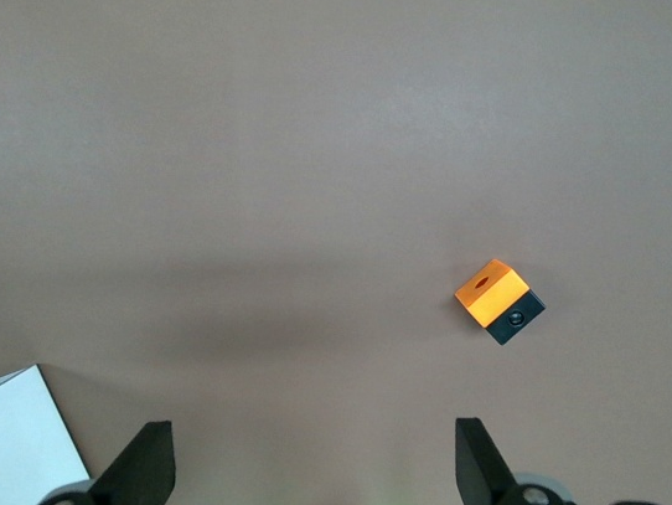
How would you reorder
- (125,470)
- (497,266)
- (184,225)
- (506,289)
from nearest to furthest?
(125,470) < (506,289) < (497,266) < (184,225)

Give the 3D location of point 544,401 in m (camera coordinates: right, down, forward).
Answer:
(0.291, 0.207, 0.659)

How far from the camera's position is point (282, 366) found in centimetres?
66.6

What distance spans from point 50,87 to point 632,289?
804 mm

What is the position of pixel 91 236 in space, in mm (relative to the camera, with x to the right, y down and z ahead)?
(-327, -22, 645)

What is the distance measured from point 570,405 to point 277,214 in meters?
0.483

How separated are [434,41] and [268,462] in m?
0.612

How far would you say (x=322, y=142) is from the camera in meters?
0.611

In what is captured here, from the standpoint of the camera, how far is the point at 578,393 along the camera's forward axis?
0.655m

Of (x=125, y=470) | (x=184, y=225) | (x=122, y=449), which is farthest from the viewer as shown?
(x=122, y=449)

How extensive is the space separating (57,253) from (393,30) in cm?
52.7

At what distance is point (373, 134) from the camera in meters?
0.607

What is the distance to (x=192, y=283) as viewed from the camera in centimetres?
65.0

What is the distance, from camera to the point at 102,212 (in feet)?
2.096

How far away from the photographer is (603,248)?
0.620m

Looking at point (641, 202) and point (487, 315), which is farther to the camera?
point (641, 202)

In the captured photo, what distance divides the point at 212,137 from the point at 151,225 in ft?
0.468

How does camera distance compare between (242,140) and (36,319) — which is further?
(36,319)

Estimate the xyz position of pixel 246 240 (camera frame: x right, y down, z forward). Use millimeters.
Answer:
(-118, -16, 638)

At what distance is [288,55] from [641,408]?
0.674m

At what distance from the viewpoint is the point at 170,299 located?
0.655m

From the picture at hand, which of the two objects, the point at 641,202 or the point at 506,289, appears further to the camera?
the point at 641,202

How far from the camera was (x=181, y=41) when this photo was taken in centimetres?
59.7
